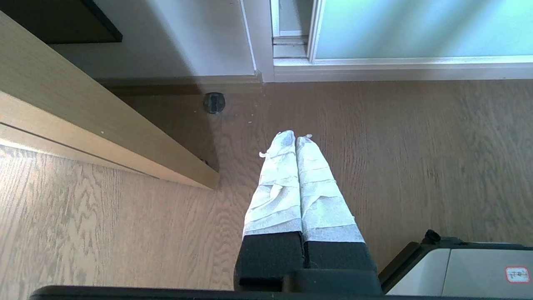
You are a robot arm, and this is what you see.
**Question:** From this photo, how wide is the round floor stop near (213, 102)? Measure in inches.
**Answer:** Maybe 2.5 inches.

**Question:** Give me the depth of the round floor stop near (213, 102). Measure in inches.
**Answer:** Maybe 30.0 inches.

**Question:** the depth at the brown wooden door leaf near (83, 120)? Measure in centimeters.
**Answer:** 23.3 centimeters from the camera.

